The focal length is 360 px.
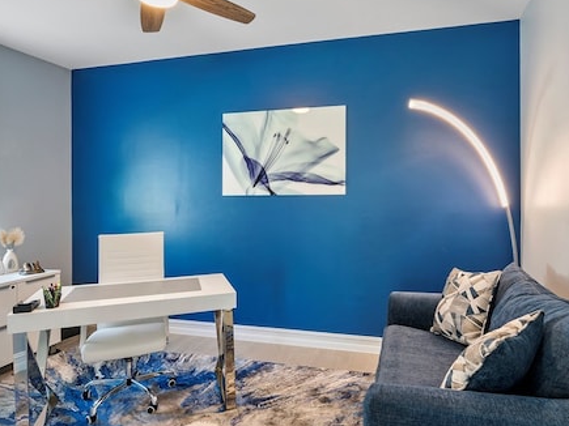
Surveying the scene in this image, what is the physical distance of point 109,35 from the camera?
10.0 ft

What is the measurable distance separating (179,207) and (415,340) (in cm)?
246

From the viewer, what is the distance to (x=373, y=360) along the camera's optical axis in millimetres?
2870

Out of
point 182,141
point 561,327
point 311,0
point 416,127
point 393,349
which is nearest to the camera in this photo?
point 561,327

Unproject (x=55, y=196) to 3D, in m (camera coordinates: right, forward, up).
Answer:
(-2.30, 3.77, 0.18)

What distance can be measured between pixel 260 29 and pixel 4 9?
1819mm

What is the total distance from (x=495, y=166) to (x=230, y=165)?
2.19m

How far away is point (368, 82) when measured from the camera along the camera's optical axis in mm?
2930

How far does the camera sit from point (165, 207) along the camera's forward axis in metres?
3.63

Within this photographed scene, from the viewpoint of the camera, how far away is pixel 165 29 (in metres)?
2.89

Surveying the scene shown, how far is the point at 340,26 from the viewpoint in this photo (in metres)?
2.74

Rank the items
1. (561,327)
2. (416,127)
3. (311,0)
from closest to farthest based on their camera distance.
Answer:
(561,327) < (311,0) < (416,127)

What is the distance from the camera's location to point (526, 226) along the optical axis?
2515mm

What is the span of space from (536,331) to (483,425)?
0.39 metres

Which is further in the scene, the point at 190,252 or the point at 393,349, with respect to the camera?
the point at 190,252

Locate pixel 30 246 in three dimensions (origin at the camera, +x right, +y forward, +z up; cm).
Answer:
(-237, 356, -30)

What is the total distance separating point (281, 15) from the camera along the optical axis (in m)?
2.59

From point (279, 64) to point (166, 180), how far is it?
1.56 metres

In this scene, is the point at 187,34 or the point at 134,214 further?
the point at 134,214

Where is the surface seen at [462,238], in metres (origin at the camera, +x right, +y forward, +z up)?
(1.41, 2.77, -0.20)

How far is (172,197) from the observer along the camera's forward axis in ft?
11.8

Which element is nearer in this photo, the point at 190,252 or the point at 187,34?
the point at 187,34

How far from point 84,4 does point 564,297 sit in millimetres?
3549
